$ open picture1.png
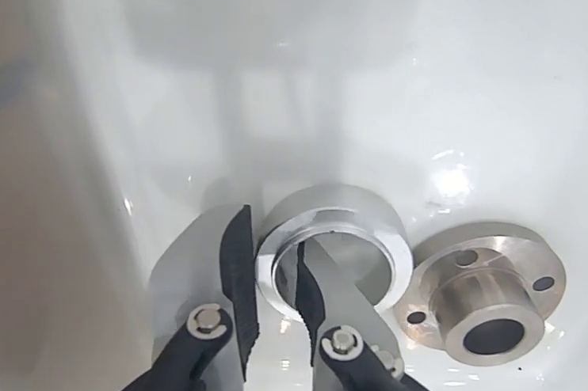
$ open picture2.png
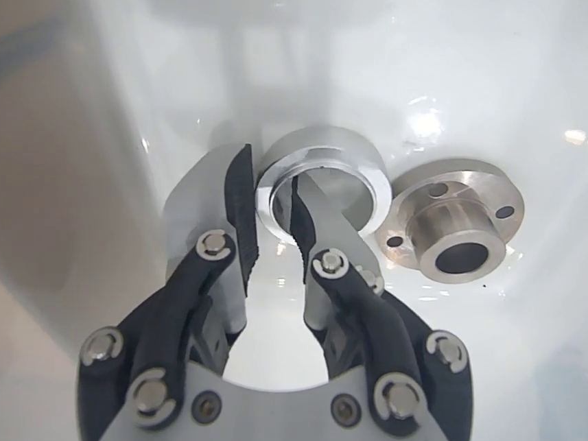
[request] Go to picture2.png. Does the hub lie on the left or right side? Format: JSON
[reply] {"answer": "right"}
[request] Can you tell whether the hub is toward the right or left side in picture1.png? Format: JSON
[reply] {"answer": "right"}
